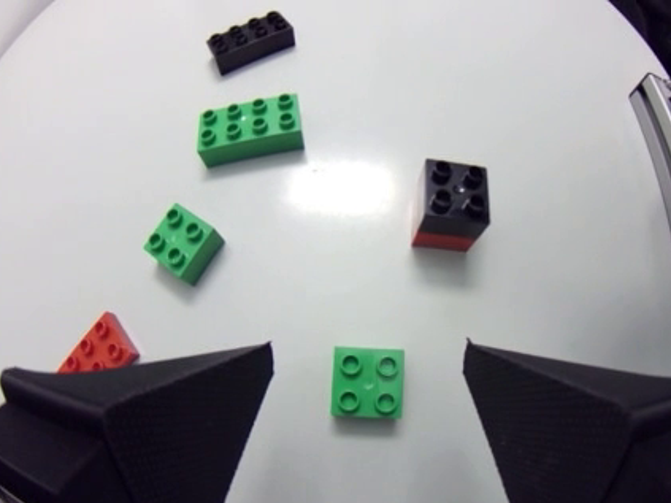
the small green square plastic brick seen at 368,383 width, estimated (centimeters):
3
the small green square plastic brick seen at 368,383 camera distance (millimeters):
154
